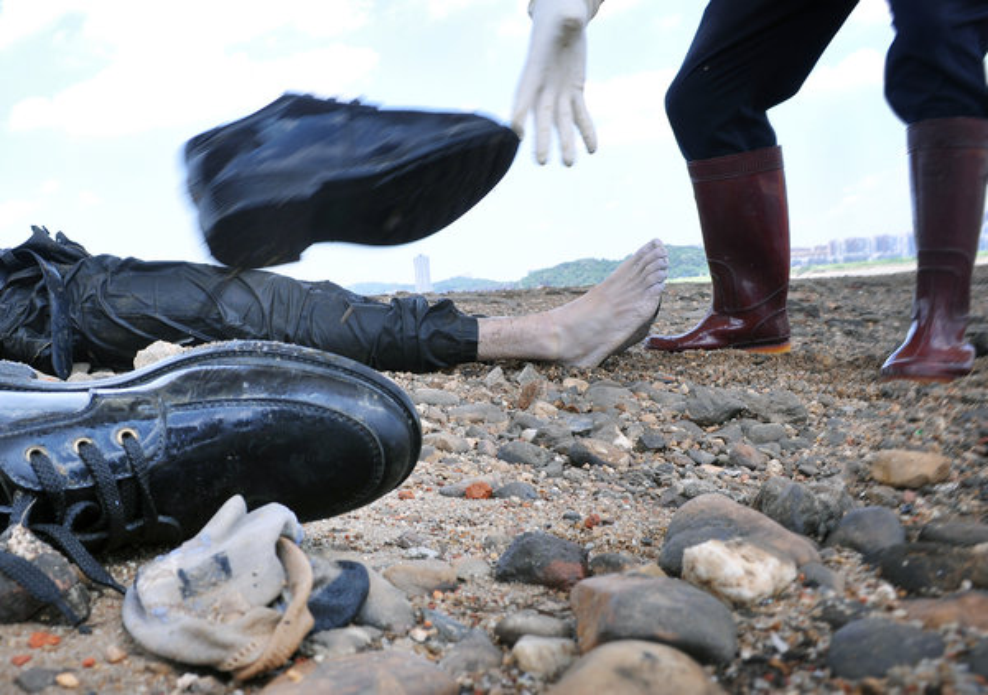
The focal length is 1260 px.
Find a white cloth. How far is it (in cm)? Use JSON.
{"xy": [226, 593], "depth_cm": 74.9}
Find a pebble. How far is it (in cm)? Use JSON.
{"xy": [654, 615], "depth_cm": 70.3}
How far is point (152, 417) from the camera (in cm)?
85.1
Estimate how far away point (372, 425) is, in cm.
86.2
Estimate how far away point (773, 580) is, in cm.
75.4
